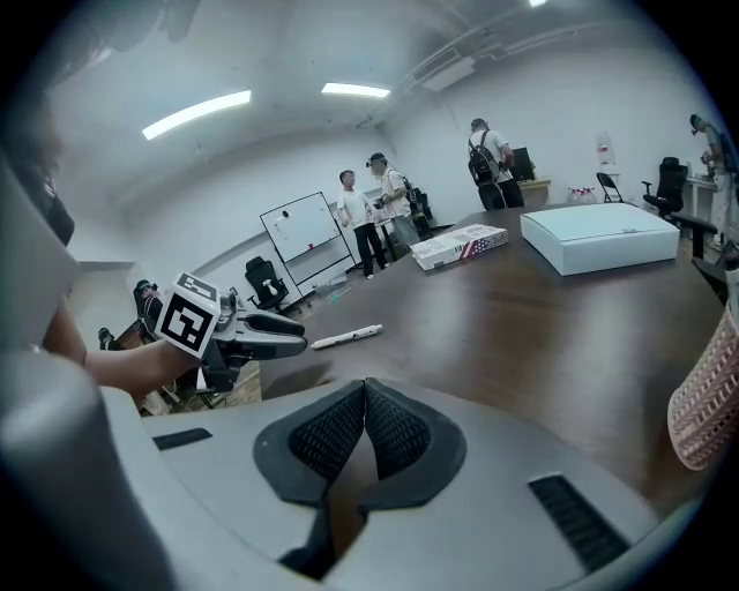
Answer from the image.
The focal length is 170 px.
**Question:** camera to pixel 350,374 distance pls
(A) 39.6 cm (B) 23.3 cm
**Answer:** (B)

**Question:** Quick one: depth of pixel 460,363?
(A) 31.3 cm (B) 18.1 cm (C) 54.2 cm (D) 93.8 cm
**Answer:** (B)

**Question:** Please report the distance between the lens and pixel 385,343.
(A) 12.1 cm (B) 58.2 cm (C) 26.5 cm
**Answer:** (C)

**Question:** What's the camera depth reading for pixel 333,420?
(A) 6.9 cm (B) 11.7 cm
**Answer:** (A)

**Question:** Depth-wise, which is further back, pixel 469,350 or pixel 314,216?
(A) pixel 469,350 (B) pixel 314,216
**Answer:** (B)

**Question:** the depth at pixel 403,209?
(A) 469.1 cm (B) 226.4 cm (C) 971.9 cm
**Answer:** (B)

**Question:** Checking: how far is pixel 333,420 from pixel 460,363?
(A) 26.4 cm (B) 16.8 cm
**Answer:** (B)

